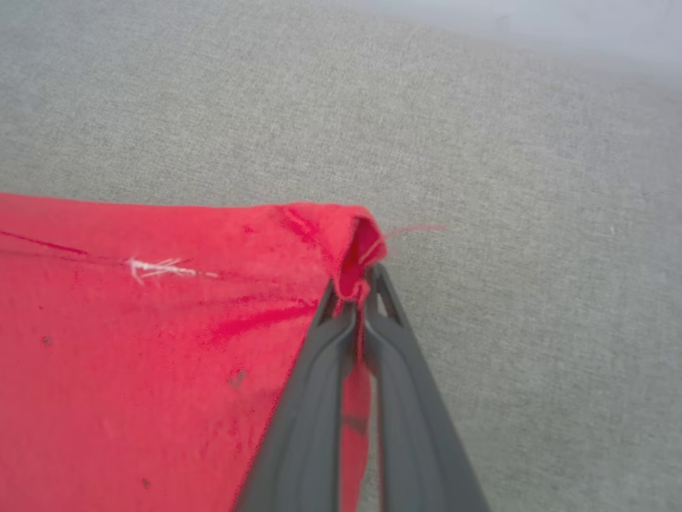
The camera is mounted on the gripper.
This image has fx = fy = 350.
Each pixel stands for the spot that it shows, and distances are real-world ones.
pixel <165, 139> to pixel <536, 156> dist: 0.236m
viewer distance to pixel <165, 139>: 0.224m
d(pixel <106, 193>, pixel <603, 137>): 0.317m
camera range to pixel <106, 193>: 0.212m
